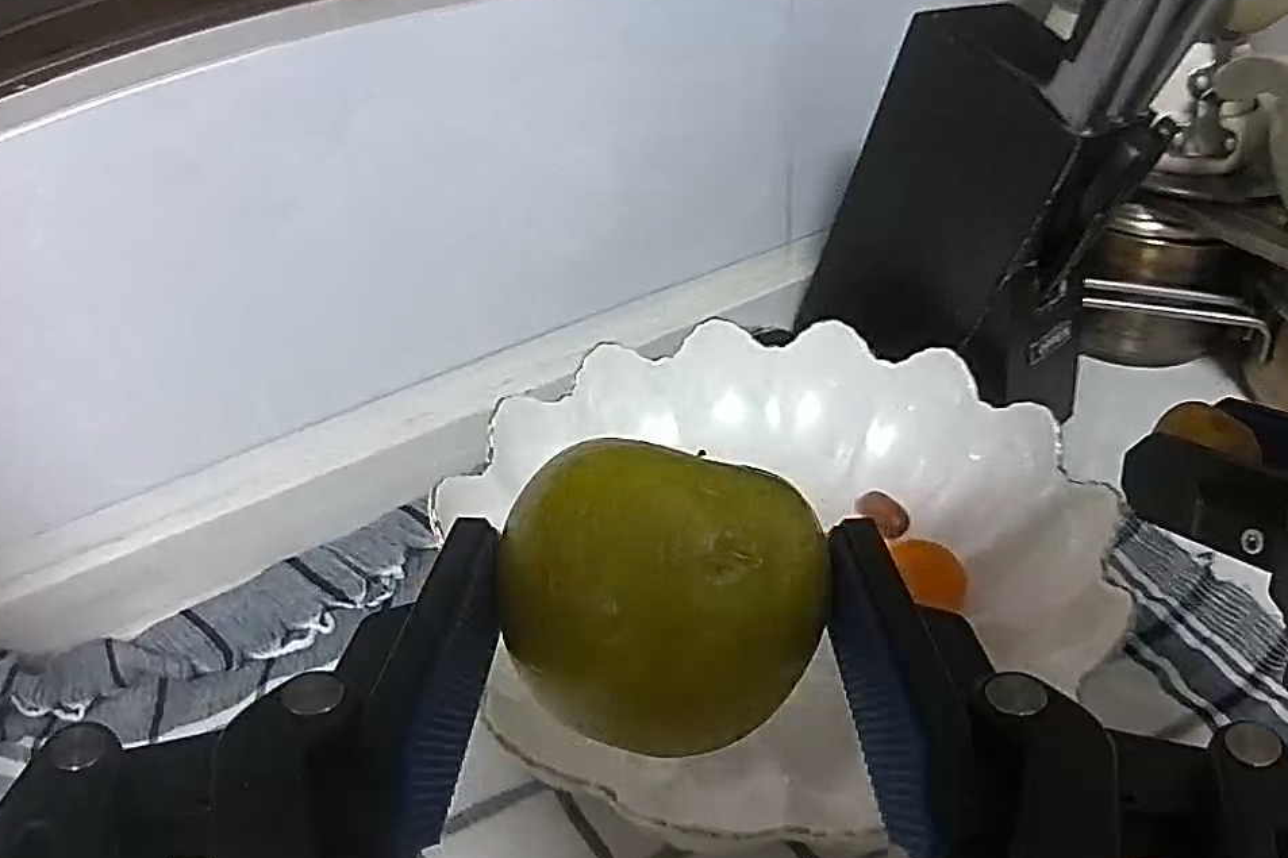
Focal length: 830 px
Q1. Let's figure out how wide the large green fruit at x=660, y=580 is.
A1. 42 mm

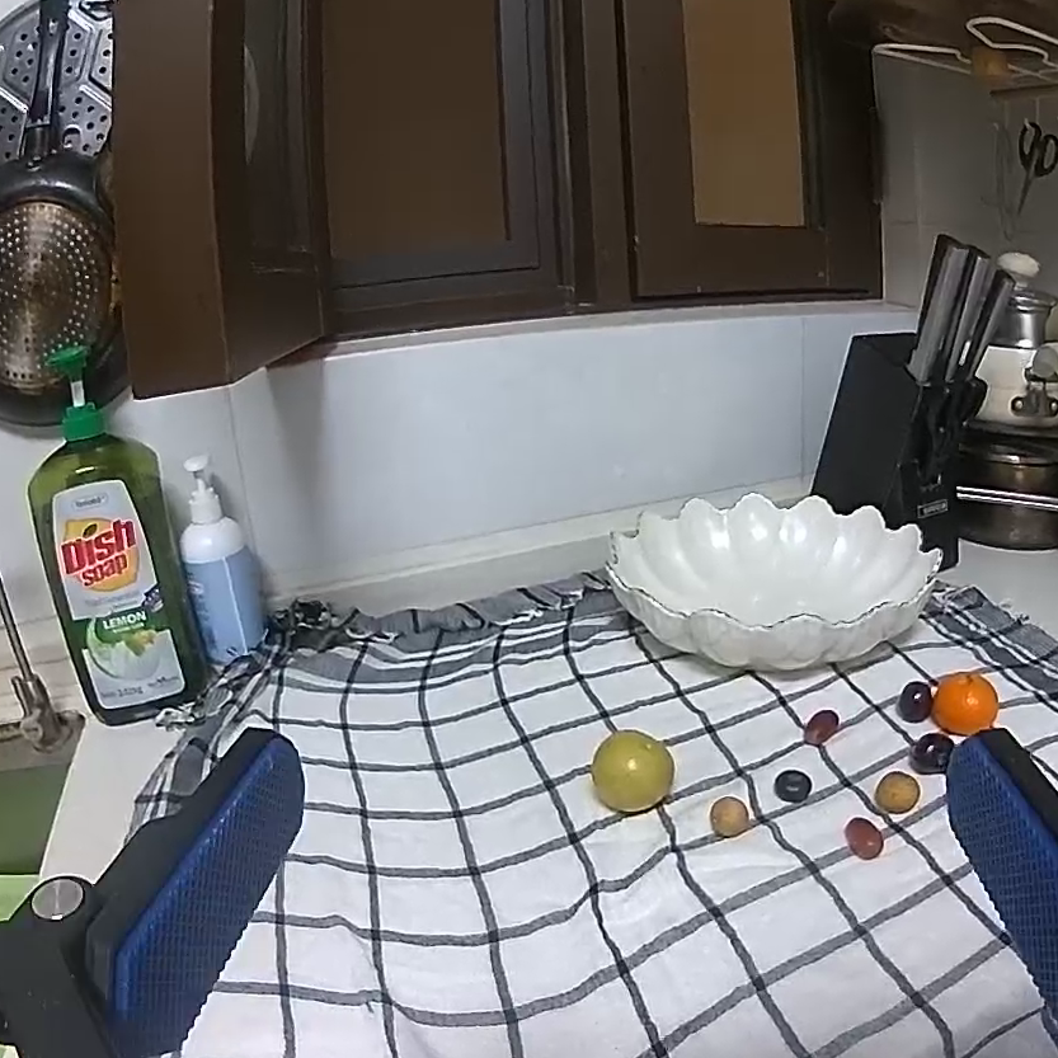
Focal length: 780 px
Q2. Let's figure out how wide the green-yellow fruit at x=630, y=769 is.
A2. 47 mm

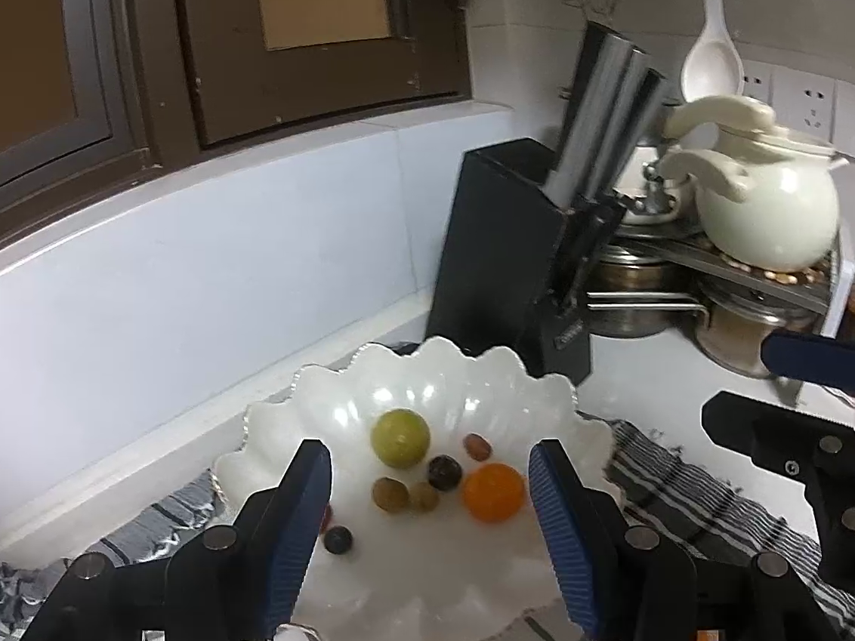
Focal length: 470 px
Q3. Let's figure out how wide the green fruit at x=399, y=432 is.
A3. 46 mm

